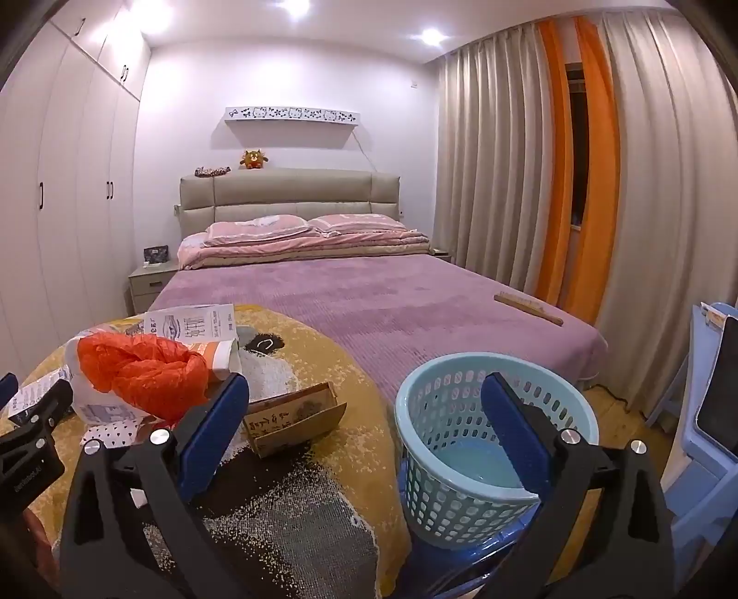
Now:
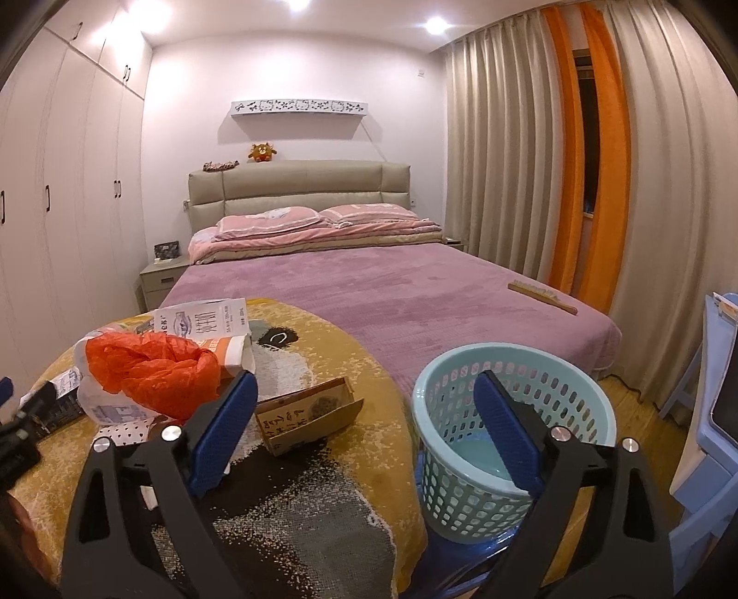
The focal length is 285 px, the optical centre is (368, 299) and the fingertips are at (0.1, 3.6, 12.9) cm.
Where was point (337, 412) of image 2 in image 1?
[320, 415]
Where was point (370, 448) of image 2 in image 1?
[353, 452]
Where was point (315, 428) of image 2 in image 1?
[299, 430]
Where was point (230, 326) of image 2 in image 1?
[218, 331]
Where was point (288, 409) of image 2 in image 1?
[273, 412]
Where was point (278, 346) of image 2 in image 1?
[265, 352]
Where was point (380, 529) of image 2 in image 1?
[362, 530]
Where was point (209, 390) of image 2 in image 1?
[198, 392]
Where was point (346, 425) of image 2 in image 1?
[330, 429]
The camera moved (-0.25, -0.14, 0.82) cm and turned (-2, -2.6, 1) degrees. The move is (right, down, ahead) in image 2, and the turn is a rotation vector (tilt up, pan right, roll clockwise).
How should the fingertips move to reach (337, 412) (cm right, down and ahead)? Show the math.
Same point in image 1: (320, 415)
Lens distortion: small
Corrected for the turn = (320, 415) rotated by (2, 2.6, -1) degrees = (336, 404)
Parallax in y = 404 - 412 = -8 px, too small to triangulate
Depth ≈ 20.1 cm
Right of the camera ≈ -2.4 cm
Down from the camera ≈ 8.4 cm
From the fingertips = (right, down, depth) - fingertips = (-2.4, 8.4, 20.1) - (0.1, 3.6, 12.9) = (-2.5, 4.8, 7.2) cm
Between the fingers? no
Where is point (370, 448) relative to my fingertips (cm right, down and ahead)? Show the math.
Same point in image 1: (353, 452)
Lens distortion: too large to triangulate
Depth ≈ 21.5 cm
Right of the camera ≈ 0.2 cm
Down from the camera ≈ 12.5 cm
From the fingertips = (right, down, depth) - fingertips = (0.2, 12.5, 21.5) - (0.1, 3.6, 12.9) = (0.1, 8.9, 8.6) cm
Between the fingers? no
